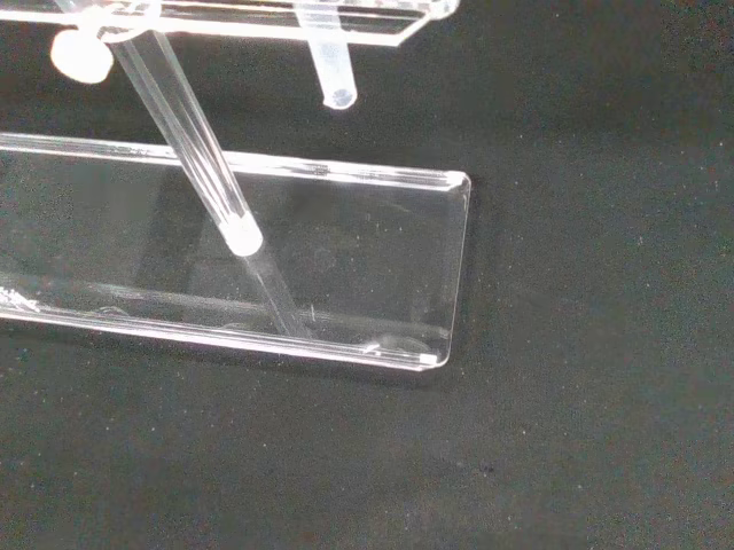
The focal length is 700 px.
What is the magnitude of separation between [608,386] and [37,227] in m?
0.272

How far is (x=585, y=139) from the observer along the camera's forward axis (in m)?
0.341

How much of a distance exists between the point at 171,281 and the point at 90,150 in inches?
3.63

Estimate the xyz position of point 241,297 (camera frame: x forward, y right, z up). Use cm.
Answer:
(31.7, -5.8, -0.9)

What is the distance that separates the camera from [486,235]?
322mm

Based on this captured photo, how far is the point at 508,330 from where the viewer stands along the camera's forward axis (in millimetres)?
301

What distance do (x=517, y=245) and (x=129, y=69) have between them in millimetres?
181

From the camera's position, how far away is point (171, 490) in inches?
11.13

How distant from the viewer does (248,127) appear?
1.185 feet

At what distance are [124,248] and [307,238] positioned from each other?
0.286ft

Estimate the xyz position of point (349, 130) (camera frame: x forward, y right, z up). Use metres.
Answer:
(0.355, -0.011, 0.075)

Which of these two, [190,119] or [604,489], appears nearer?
[190,119]

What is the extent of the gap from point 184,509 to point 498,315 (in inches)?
5.97

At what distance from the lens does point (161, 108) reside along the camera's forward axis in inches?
9.15

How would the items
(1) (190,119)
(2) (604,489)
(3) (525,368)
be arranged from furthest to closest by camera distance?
1. (3) (525,368)
2. (2) (604,489)
3. (1) (190,119)

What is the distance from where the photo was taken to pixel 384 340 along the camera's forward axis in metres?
0.302

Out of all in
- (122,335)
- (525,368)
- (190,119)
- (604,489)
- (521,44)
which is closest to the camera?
(190,119)

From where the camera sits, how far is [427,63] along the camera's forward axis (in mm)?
370

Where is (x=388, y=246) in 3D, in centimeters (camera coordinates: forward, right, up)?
(32.2, 0.8, 1.4)

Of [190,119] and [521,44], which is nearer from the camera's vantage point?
[190,119]

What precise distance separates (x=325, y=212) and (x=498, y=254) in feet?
0.274

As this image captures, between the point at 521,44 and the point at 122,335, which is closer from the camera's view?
the point at 122,335

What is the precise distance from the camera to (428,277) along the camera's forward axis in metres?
0.313
